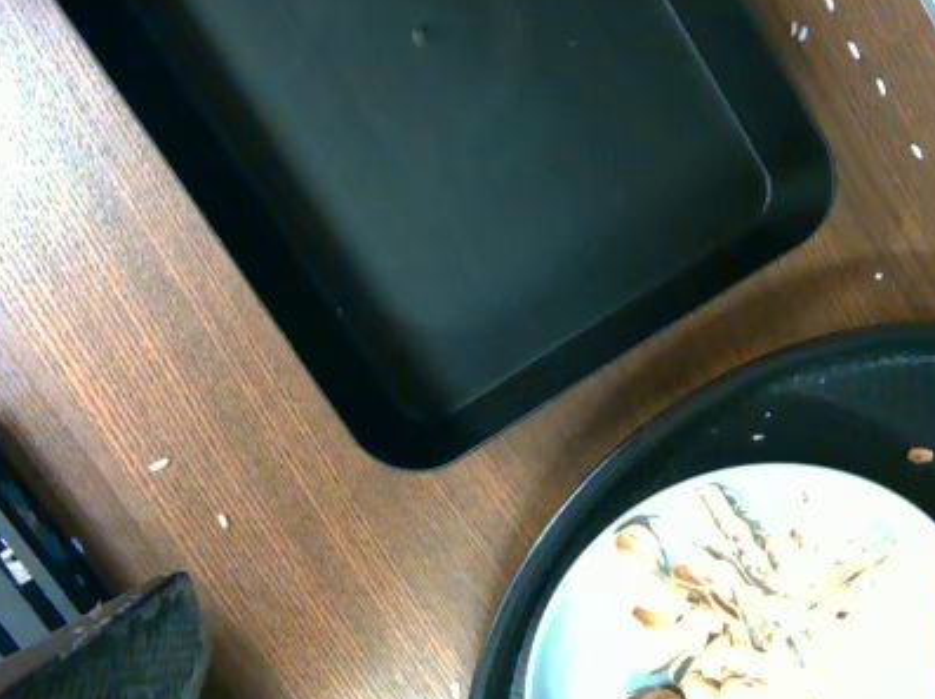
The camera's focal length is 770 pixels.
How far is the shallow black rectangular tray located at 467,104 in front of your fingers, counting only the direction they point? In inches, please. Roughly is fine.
9 in
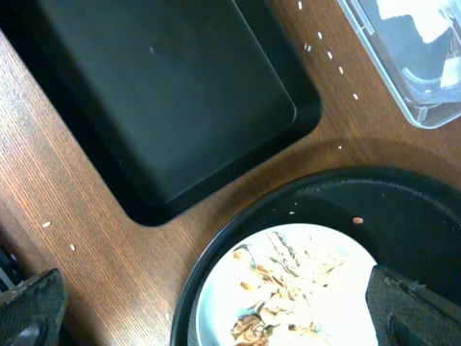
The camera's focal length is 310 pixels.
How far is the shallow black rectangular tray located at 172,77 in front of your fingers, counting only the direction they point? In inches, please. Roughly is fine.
9 in
